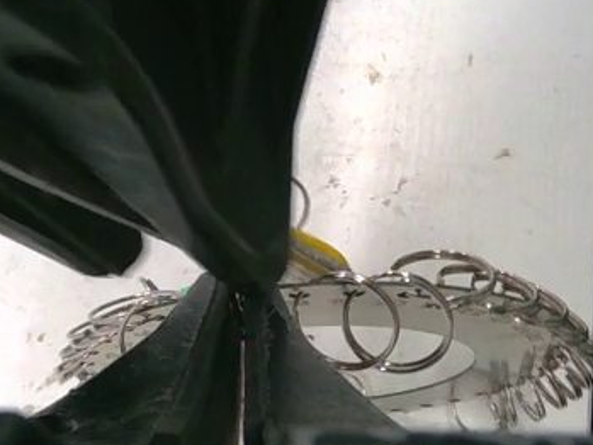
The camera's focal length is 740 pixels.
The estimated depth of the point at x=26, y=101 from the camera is 6.8 cm.
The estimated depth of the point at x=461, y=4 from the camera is 34.1 cm.
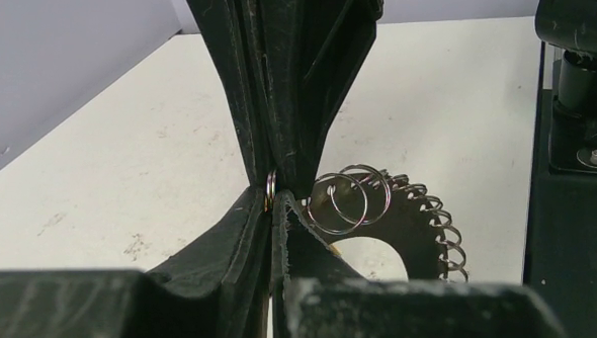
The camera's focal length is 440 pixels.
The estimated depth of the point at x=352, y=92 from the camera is 58.1 cm.
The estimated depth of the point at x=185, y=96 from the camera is 69.5 cm.
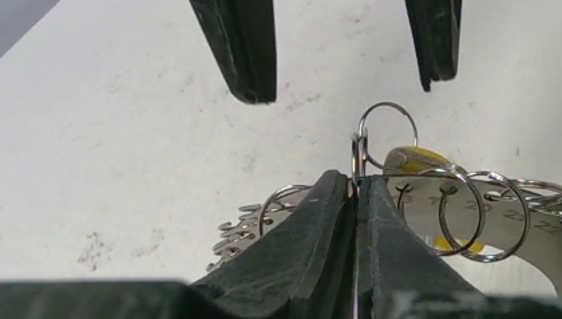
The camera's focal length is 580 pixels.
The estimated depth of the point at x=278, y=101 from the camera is 48.7 cm.
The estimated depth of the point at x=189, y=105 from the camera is 53.6 cm.
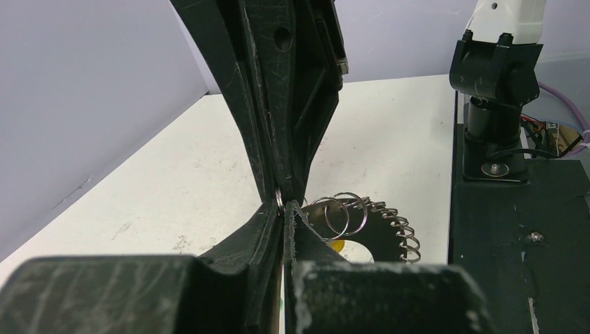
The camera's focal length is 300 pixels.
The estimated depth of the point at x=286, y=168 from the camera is 14.5 cm.
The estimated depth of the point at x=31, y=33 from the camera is 57.4 cm.
